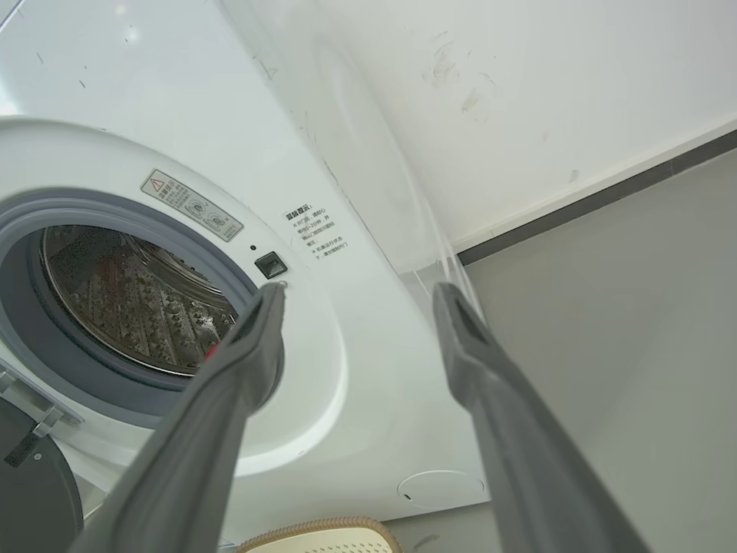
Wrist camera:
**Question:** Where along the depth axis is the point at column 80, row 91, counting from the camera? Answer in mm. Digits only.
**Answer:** 241

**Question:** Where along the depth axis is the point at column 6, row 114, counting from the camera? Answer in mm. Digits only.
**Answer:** 251

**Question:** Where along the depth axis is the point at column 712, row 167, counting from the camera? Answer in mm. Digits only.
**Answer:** 796

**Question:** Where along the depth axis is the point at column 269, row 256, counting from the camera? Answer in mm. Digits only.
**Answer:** 331

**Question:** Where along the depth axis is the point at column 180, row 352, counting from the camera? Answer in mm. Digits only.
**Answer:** 736

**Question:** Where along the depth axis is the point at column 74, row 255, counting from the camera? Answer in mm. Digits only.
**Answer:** 564

